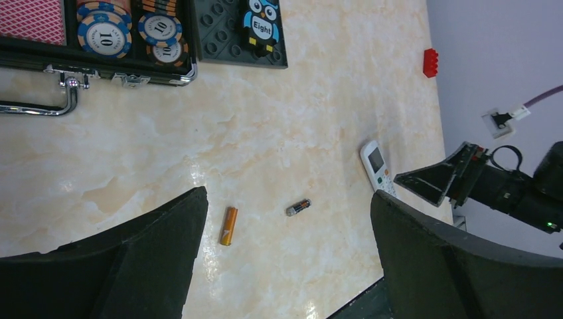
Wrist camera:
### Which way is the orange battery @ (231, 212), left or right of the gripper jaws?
left

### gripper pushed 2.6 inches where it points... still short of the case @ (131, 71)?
yep

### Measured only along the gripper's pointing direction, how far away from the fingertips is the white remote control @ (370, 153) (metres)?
0.258 metres

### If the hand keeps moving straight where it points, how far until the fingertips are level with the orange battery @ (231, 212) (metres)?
0.088 metres

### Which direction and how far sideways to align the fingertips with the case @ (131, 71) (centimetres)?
13.4 centimetres left

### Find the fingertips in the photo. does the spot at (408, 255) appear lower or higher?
lower

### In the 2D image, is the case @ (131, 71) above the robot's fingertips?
yep

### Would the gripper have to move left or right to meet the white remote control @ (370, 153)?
right

